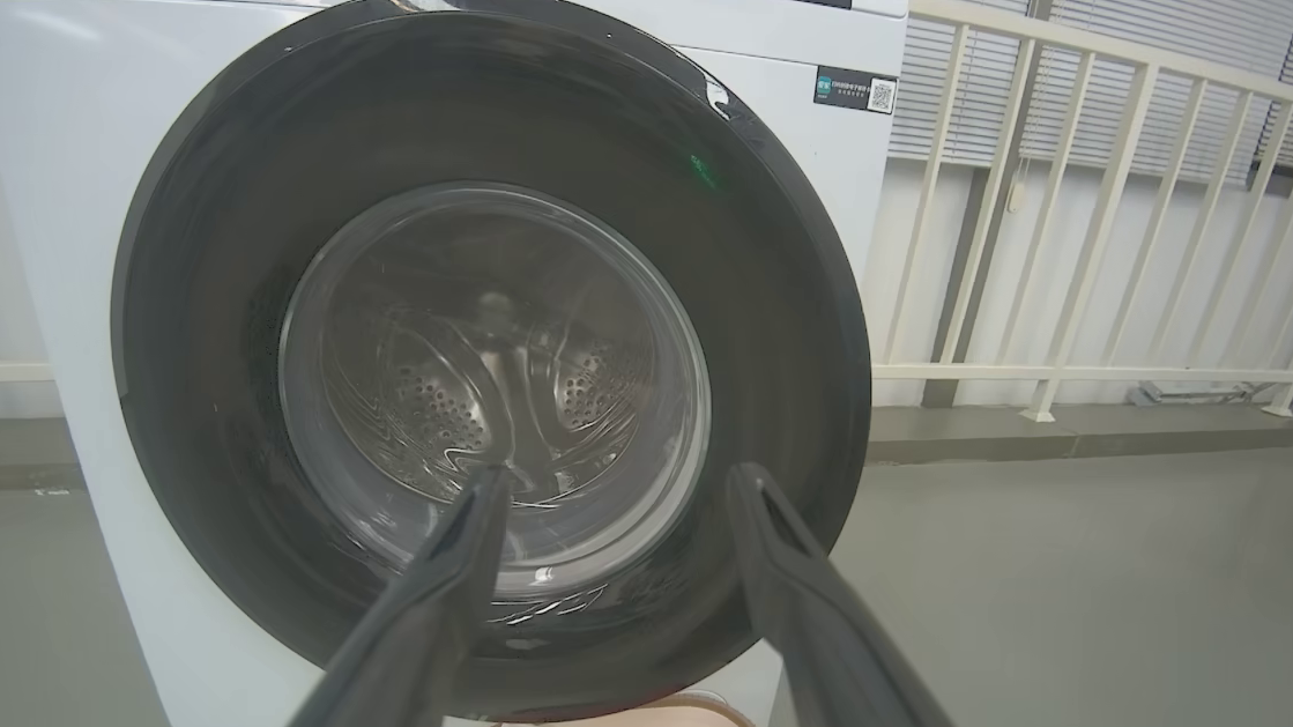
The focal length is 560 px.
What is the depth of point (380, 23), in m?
0.28
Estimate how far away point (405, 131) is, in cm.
32.4
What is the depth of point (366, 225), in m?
0.37
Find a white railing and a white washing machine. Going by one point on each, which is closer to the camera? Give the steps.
White railing: at (1164, 365), depth ≈ 159.2 cm
White washing machine: at (445, 227), depth ≈ 39.0 cm
Comparison: 39.0 < 159.2
Closer: white washing machine
